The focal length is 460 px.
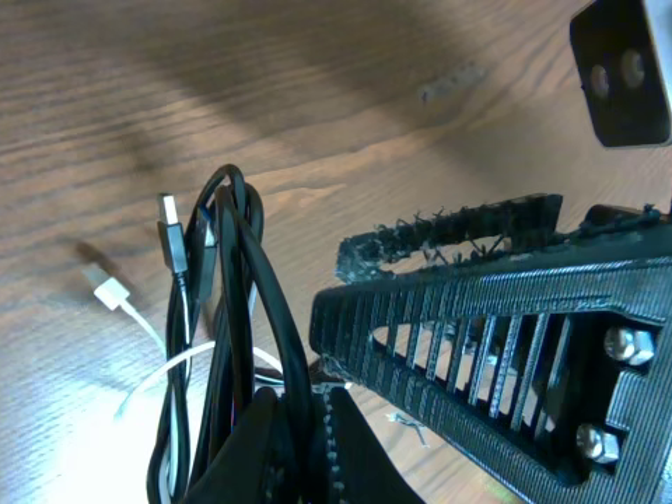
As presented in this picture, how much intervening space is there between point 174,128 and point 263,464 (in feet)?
0.816

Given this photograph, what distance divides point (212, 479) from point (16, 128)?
0.806ft

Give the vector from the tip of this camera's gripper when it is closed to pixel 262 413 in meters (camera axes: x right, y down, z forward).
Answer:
(-0.005, -0.005, -0.016)

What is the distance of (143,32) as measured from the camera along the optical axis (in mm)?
261

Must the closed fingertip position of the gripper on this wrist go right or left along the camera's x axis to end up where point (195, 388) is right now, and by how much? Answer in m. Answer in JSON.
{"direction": "left", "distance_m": 0.081}

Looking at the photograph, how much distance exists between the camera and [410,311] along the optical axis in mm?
104

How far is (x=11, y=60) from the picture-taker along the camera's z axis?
225mm

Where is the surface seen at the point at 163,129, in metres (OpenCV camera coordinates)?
(-0.105, -0.074, 0.268)

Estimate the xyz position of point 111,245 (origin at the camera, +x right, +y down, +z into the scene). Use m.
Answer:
(-0.130, -0.004, 0.253)

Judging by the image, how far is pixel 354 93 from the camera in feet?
1.127

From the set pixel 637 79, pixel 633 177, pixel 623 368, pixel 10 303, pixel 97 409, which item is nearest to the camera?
pixel 623 368

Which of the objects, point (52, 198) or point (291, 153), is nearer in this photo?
point (52, 198)

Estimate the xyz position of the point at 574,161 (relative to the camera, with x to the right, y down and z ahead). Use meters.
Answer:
(0.251, -0.095, 0.496)

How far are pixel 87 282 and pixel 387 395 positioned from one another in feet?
0.678

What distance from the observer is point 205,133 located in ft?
0.924

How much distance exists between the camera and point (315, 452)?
0.082 metres

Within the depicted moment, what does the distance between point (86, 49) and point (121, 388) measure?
0.639ft

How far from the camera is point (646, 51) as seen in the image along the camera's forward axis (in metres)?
0.107

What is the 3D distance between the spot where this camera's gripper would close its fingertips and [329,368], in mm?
19

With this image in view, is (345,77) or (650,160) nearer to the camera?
(345,77)

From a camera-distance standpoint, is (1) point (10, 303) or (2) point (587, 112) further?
(2) point (587, 112)

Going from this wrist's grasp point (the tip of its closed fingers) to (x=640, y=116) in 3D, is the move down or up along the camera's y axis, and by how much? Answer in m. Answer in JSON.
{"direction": "up", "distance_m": 0.067}

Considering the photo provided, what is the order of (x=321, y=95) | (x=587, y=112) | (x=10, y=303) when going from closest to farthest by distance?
(x=10, y=303)
(x=321, y=95)
(x=587, y=112)

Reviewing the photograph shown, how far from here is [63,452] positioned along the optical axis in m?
0.241

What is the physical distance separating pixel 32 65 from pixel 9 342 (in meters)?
0.148

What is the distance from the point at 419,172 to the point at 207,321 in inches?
8.18

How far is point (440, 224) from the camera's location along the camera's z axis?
16.9 cm
